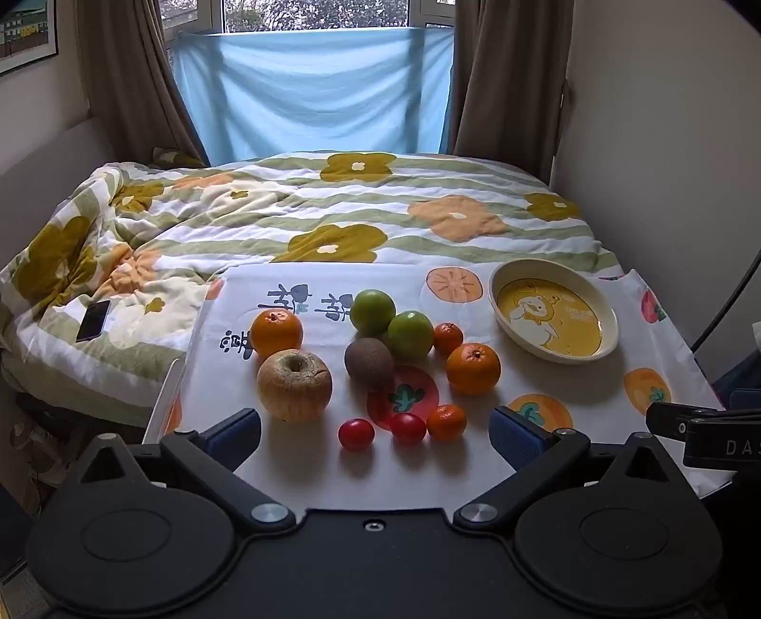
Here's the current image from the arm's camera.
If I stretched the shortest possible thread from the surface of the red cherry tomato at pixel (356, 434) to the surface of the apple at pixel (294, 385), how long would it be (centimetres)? 2.1cm.
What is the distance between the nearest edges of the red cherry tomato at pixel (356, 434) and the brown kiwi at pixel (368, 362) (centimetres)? 4.2cm.
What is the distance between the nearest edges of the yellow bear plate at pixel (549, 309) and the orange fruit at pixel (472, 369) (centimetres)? 4.8cm.
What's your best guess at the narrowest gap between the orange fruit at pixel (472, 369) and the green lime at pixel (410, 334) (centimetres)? 2.9cm.
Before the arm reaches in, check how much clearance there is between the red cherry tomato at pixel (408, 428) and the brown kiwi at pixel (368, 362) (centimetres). 3.4cm.
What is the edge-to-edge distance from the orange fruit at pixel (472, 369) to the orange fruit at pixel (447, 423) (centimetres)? 2.7cm.
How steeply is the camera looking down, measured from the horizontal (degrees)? 44°.
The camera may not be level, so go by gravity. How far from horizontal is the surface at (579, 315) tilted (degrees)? 4°.
